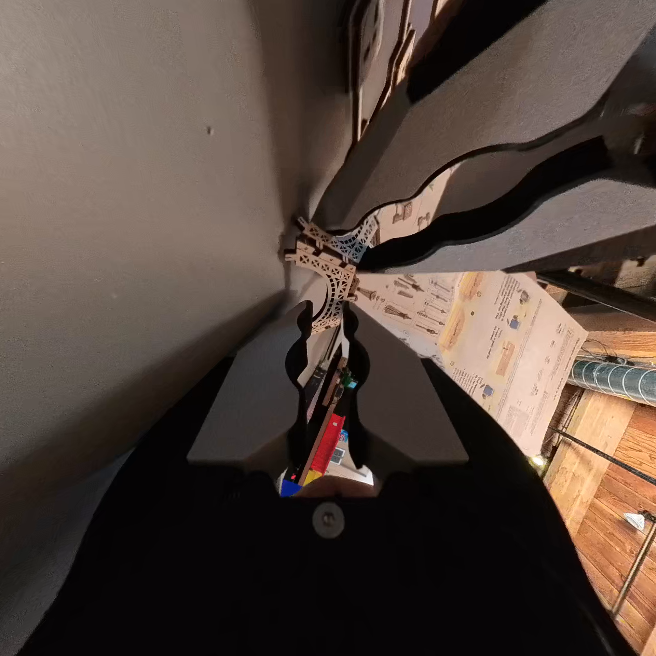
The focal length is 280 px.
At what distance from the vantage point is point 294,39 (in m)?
0.064

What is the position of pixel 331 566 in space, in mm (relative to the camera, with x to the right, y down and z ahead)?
(1, 38, 44)

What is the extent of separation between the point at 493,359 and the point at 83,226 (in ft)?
1.748

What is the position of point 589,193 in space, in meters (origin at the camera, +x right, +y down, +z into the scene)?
(0.071, -0.037, 0.075)

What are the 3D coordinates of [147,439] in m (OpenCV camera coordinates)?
(-0.044, 0.027, 0.067)

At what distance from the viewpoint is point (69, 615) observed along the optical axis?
42mm

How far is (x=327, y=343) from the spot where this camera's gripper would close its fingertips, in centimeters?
23.4

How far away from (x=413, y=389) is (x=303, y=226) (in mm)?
70

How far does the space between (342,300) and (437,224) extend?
0.052 m

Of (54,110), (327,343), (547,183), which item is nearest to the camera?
(54,110)

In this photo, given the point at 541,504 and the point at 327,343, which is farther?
the point at 327,343

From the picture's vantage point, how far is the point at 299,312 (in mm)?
119

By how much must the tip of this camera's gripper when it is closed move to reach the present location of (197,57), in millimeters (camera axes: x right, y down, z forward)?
(-21, -29, -109)

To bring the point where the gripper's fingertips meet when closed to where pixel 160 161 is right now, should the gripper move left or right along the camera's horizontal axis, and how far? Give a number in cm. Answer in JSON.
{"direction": "left", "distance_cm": 2.8}

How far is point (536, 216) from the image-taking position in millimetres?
84

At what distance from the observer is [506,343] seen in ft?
1.547

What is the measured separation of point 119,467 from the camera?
0.066 meters

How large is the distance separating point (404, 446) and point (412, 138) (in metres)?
0.079

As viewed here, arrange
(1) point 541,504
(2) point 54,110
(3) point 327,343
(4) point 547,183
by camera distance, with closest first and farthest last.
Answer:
(2) point 54,110 → (1) point 541,504 → (4) point 547,183 → (3) point 327,343

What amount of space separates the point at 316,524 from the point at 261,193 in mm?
80

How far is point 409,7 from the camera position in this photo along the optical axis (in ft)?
0.434

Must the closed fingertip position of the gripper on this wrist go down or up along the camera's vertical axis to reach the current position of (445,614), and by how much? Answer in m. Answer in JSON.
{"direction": "down", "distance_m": 0.056}

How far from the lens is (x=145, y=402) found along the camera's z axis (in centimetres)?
6.6

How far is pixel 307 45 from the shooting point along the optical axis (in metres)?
0.071

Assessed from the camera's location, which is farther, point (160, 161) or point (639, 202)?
point (639, 202)

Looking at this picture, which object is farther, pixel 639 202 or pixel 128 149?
pixel 639 202
